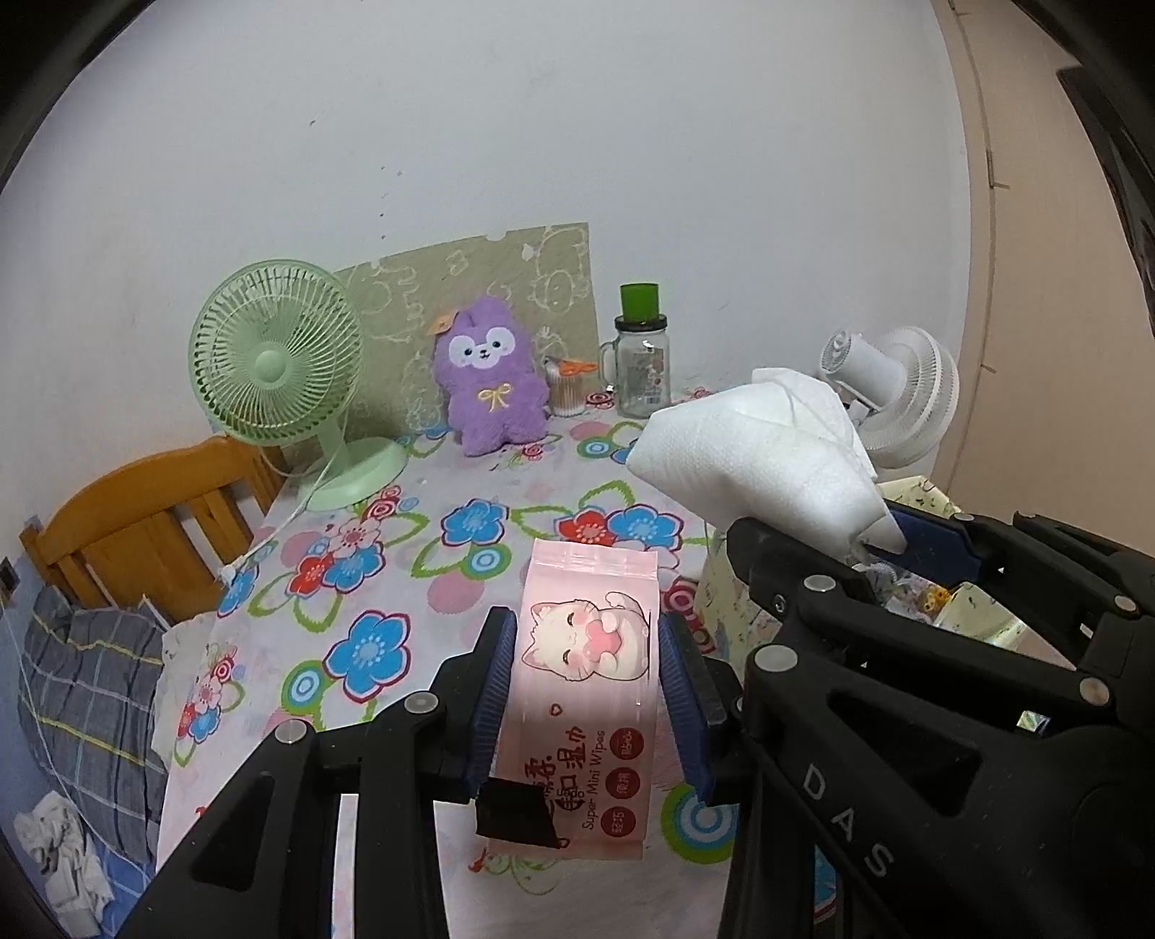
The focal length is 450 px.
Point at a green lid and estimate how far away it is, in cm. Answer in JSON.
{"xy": [639, 298], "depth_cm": 53.0}
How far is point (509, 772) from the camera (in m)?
0.093
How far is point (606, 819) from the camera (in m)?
0.089
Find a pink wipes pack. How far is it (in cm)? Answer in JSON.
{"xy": [583, 682], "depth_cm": 10.9}
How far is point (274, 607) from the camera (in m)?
0.370
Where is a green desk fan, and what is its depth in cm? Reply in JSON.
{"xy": [274, 344], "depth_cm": 35.2}
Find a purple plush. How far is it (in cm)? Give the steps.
Location: (483, 360)
Edge pixels: (443, 388), (532, 362)
Span in the image = √((532 - 443)² + (388 - 362)²) = 93 px
True span ≈ 12.5 cm
Distance from the camera = focal length · true span / span in the image = 450 · 12.5 / 93 = 60.5 cm
